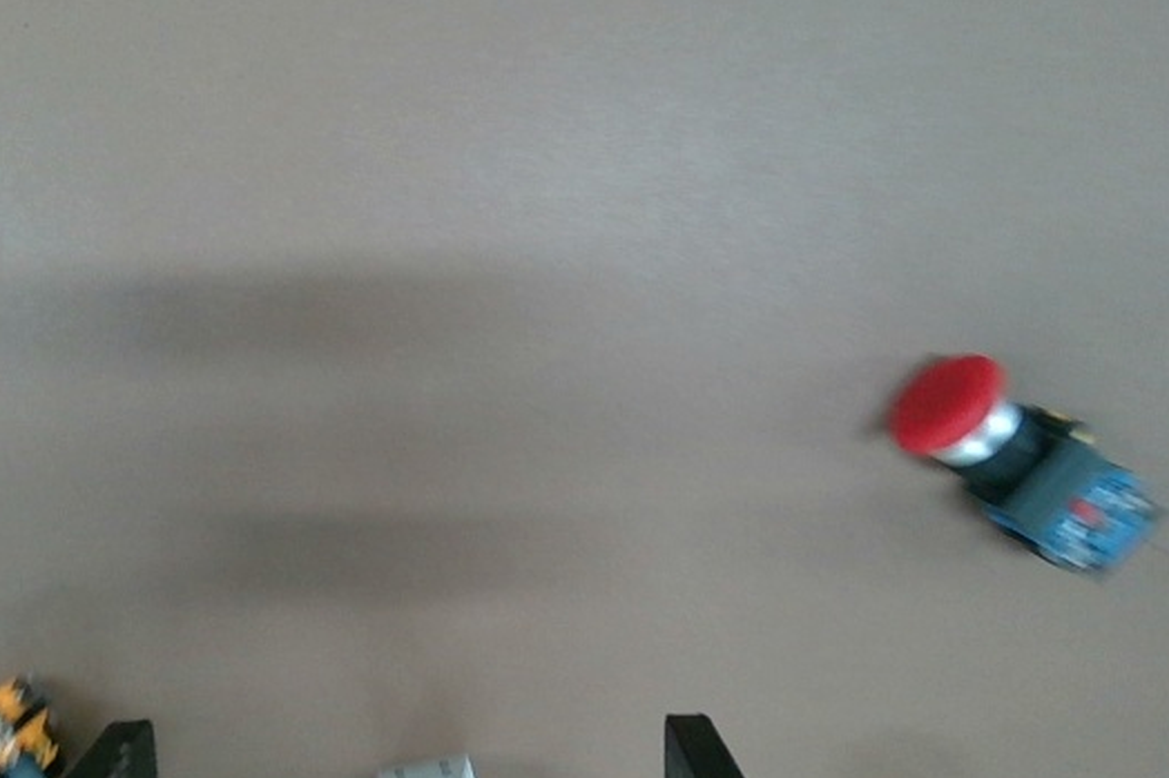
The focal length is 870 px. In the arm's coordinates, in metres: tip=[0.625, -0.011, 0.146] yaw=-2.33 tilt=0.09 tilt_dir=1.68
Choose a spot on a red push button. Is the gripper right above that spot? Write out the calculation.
Red push button: pixel (1020, 464)
Going straight down, the gripper lands at: (455, 512)
Gap right in the image ≈ 0.180 m
Gap up in the image ≈ 0.024 m
Image right, in the arm's axes = (cos(yaw), sin(yaw)) = (cos(-2.33), sin(-2.33)) = (-0.688, -0.725)
Image up, in the arm's axes = (-sin(yaw), cos(yaw)) = (0.725, -0.688)
Move = gap right × image right + gap up × image up = 0.180 × (-0.688, -0.725) + 0.024 × (0.725, -0.688) = (-0.106, -0.147) m
Goal = tip + move = (0.625, -0.011) + (-0.106, -0.147) = (0.519, -0.158) m
Length of the move = √((-0.106)² + (-0.147)²) = 0.181 m
Lined up (within 0.02 m)? 0.181 ≥ 0.02, so no
